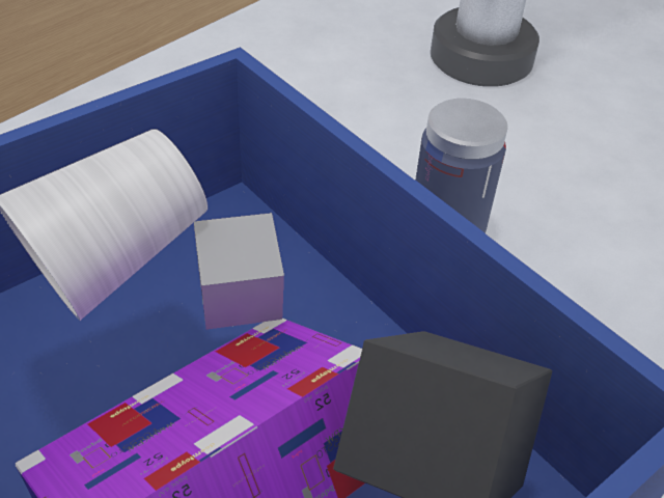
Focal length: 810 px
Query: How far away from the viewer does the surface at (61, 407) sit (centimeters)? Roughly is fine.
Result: 51 centimeters
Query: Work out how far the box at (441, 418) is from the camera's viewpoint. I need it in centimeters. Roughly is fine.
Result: 36 centimeters
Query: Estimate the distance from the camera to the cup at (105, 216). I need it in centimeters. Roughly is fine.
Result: 42 centimeters
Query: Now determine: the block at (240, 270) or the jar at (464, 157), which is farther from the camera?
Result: The jar
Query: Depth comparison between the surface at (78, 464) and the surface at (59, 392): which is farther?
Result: The surface at (59, 392)
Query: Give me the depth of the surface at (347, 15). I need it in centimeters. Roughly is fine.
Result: 88 centimeters
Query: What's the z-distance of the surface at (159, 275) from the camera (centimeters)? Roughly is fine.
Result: 59 centimeters
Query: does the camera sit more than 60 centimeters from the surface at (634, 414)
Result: Nope
